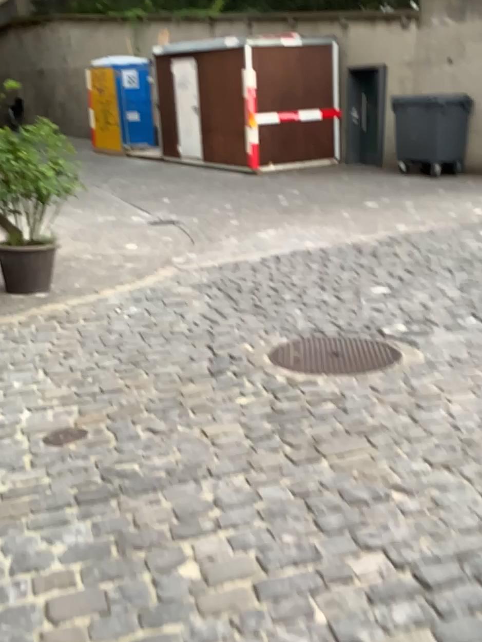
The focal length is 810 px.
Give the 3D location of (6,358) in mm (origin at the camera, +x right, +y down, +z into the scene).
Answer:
(-1342, 215, 4700)

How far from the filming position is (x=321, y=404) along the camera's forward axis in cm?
372

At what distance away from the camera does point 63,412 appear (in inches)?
150

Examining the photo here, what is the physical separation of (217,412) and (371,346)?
3.88 feet

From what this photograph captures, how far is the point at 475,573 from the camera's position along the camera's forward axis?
7.75 feet

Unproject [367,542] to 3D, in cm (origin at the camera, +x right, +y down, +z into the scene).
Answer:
(40, 70, 255)

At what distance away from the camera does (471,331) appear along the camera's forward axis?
4.74m

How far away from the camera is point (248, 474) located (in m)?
3.07

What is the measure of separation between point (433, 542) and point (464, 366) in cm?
179

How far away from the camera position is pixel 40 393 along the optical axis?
13.4ft

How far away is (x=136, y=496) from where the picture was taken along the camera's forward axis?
9.61 ft

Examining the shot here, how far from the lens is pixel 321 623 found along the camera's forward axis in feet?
7.18

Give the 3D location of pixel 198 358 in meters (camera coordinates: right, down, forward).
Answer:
(-0.23, 0.21, 4.49)

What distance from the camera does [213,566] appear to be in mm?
2475
